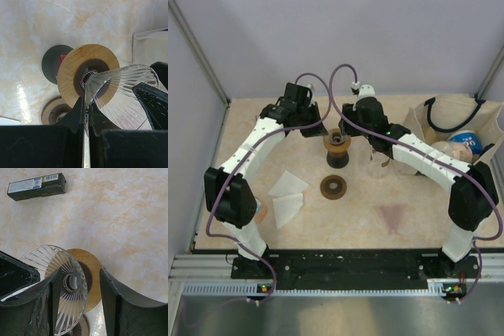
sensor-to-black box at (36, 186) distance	41.8 centimetres
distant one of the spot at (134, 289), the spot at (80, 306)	the spot at (134, 289)
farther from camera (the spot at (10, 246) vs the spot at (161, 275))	the spot at (10, 246)
